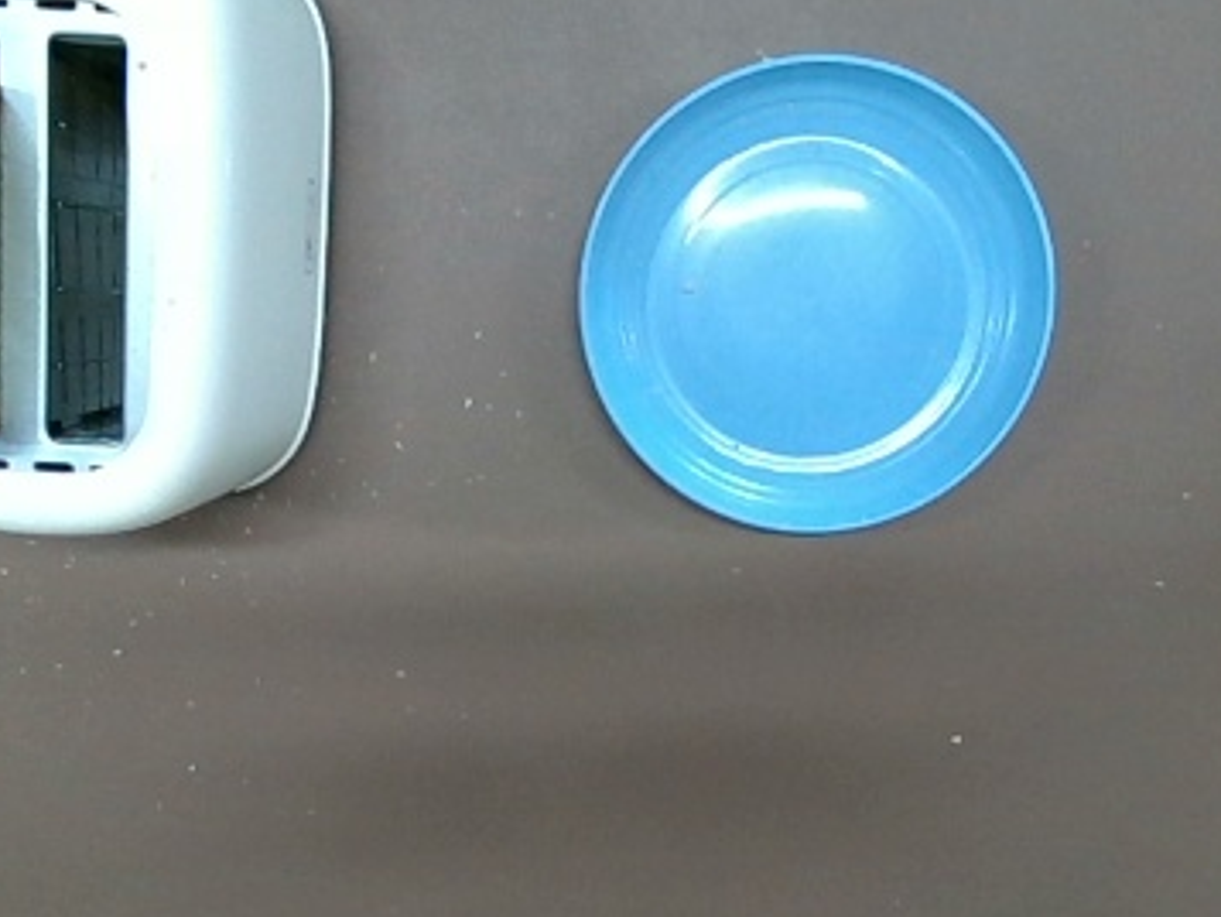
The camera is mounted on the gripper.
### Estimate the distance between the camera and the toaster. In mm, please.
That's 415 millimeters.

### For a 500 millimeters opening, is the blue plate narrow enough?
yes

